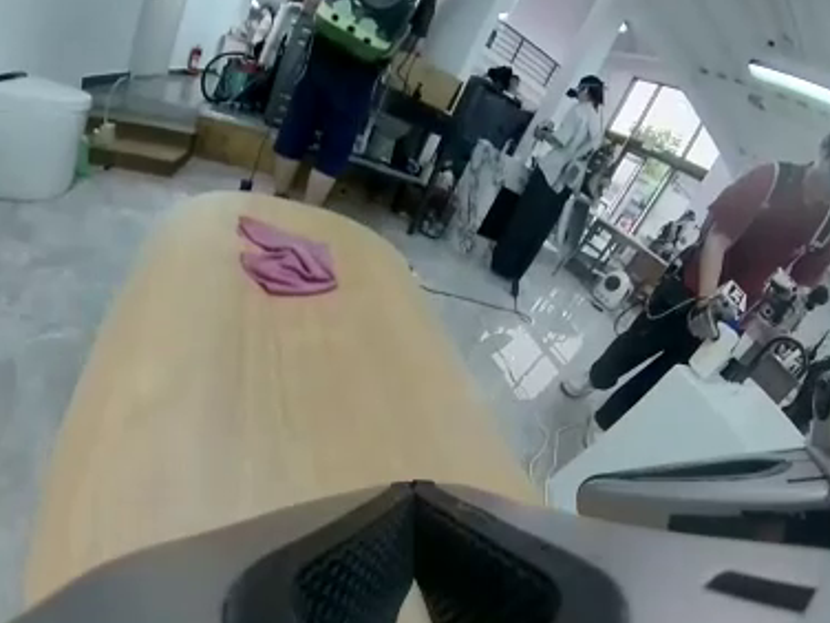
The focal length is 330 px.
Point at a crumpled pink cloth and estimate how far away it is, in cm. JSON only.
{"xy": [285, 259], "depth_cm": 51.2}
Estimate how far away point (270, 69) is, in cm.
230.0
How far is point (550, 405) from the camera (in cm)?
136.5
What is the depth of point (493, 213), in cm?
240.0
